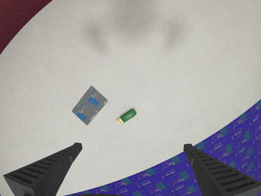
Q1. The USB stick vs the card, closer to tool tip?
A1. the USB stick

